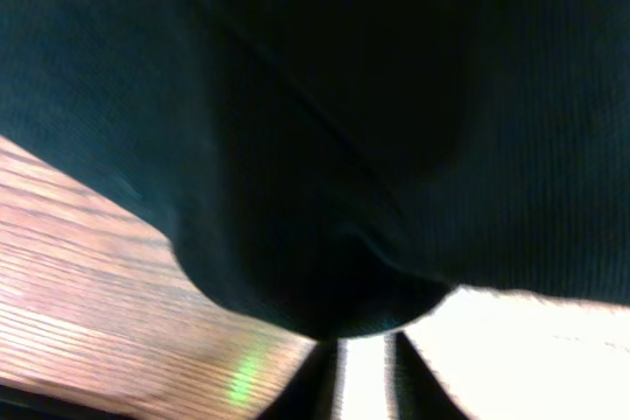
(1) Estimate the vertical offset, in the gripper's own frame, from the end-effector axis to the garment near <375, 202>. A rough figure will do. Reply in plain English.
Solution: In gripper coordinates, the vertical correction needed to align with the garment near <375, 202> is 3 centimetres up.
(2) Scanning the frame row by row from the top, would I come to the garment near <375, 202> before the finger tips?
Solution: Yes.
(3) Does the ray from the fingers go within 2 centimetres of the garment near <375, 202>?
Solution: no
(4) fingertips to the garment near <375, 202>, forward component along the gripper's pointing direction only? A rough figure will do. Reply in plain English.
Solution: The garment near <375, 202> lies ahead of the gripper tips, along the gripper axis, by 2 centimetres.
